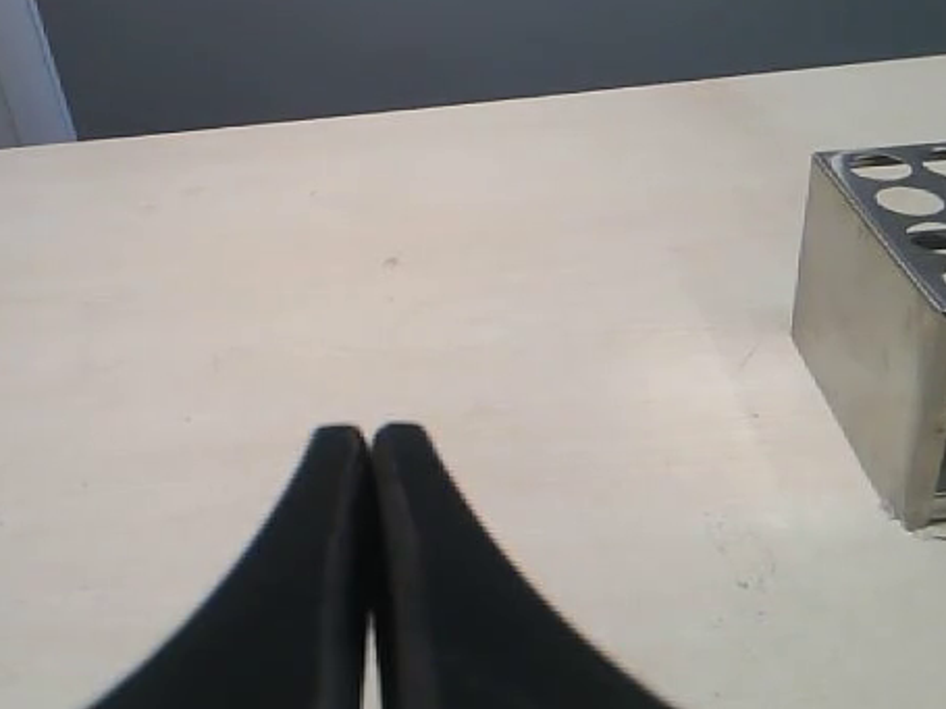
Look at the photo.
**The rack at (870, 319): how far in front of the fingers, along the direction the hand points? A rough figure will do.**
9 inches.

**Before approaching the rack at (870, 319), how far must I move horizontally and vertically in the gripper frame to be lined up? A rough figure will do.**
Move 7 inches right and 3 inches down.

